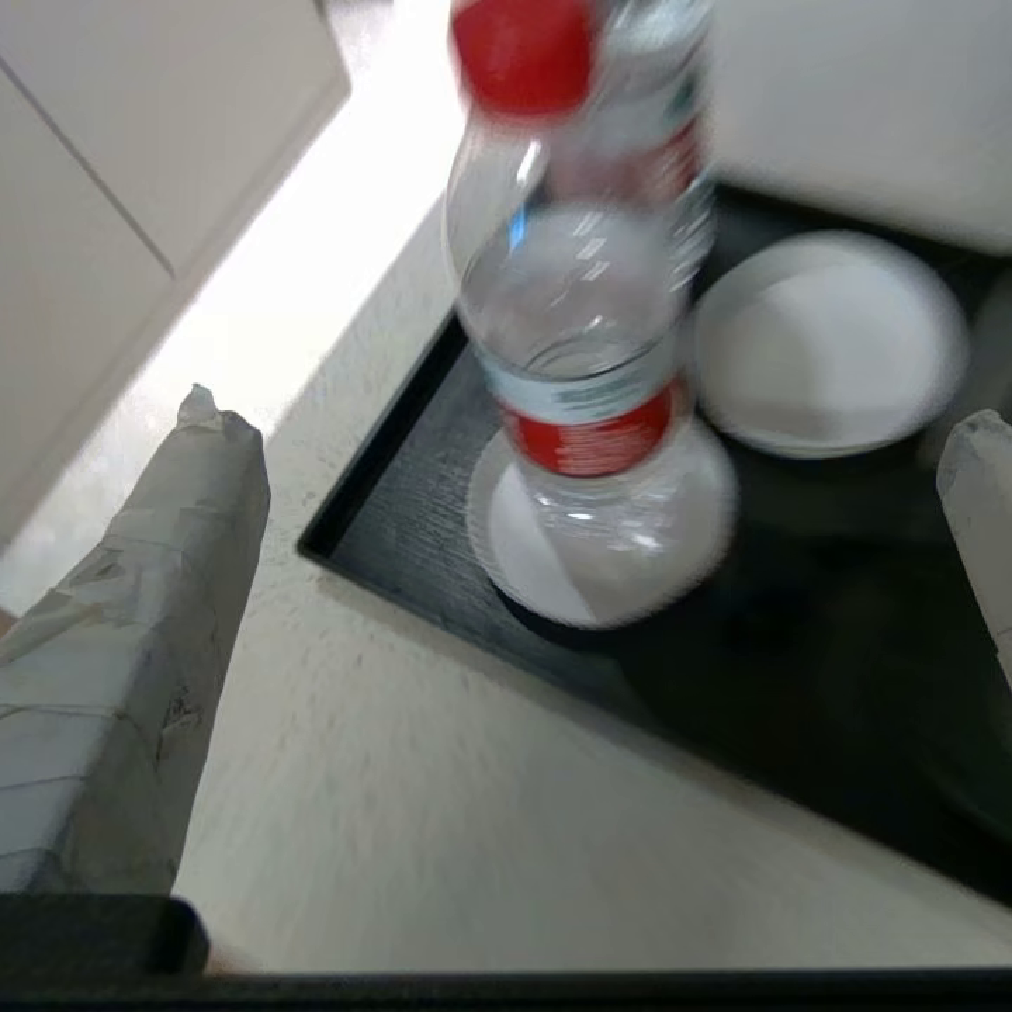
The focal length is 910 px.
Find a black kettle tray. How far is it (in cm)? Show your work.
Pixel: (806, 672)
Edge pixels: (700, 753), (843, 460)
Size in pixels = √((843 - 700)² + (753 - 460)²) = 326 px
Real size ≈ 12.0 cm
Depth = focal length · real size / size in pixels = 910 · 12.0 / 326 = 33.5 cm
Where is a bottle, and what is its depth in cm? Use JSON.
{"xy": [568, 304], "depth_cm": 21.7}
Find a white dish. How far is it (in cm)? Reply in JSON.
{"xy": [831, 325], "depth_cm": 35.3}
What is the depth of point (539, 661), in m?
0.327
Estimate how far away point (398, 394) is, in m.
0.377
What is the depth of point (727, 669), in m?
0.311
